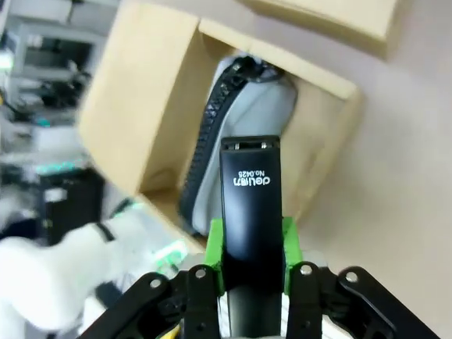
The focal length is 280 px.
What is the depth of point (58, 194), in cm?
170.2
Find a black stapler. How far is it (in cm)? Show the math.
Pixel: (250, 192)
Endpoints: (223, 237), (282, 236)
Size in the image = √((282 − 223)² + (237 − 236)²) = 59 px
True size ≈ 2.6 cm
Depth = focal length × true size / size in the image = 280 × 2.6 / 59 = 12.3 cm
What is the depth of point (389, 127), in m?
0.28
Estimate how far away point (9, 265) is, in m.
0.32
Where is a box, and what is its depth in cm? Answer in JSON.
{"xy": [136, 105], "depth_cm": 34.0}
